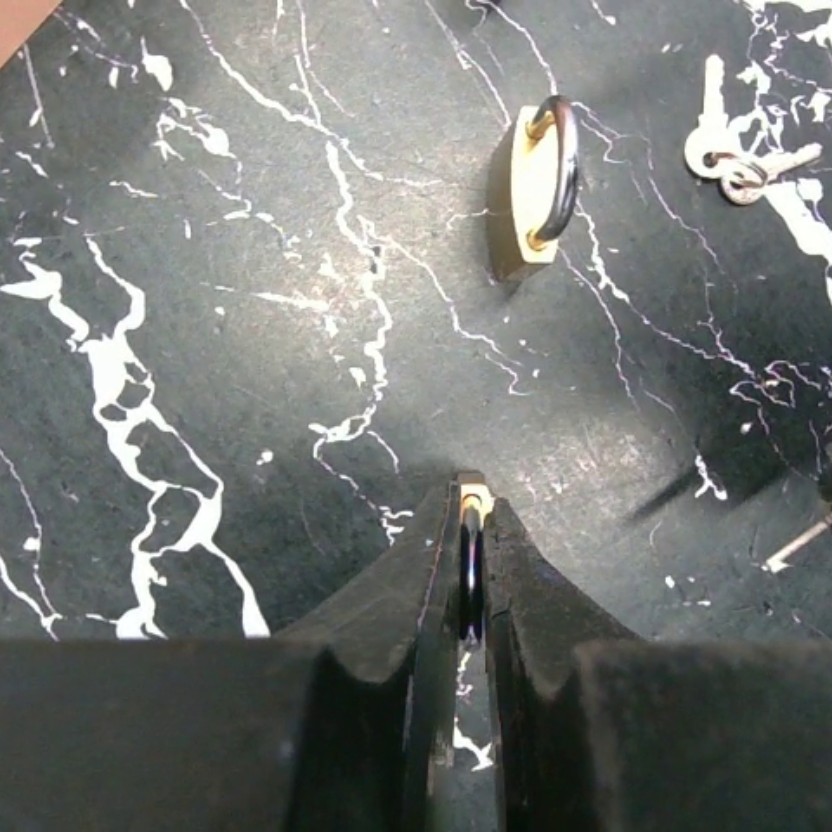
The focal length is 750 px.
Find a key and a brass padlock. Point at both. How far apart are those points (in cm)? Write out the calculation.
Key: at (753, 174), depth ≈ 21.7 cm
Brass padlock: at (534, 165), depth ≈ 17.6 cm
Offset across the image ≈ 6.7 cm
Depth offset = 21.7 - 17.6 = 4.1 cm
Total distance = √(offset across the image² + depth offset²) = √(6.7² + 4.1²) = 7.9 cm
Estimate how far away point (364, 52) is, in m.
0.20
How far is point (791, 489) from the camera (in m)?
0.23
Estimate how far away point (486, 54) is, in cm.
20.3
